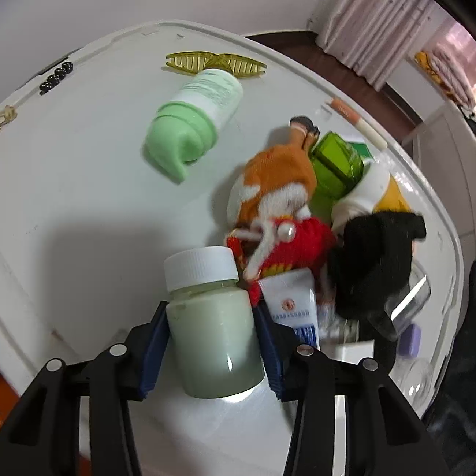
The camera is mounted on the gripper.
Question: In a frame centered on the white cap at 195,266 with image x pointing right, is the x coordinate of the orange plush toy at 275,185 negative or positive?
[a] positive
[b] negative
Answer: a

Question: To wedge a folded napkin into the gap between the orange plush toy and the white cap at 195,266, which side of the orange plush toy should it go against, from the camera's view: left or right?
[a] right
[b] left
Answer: b

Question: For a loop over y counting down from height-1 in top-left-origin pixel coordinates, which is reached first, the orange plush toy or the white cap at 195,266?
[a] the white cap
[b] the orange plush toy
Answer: a

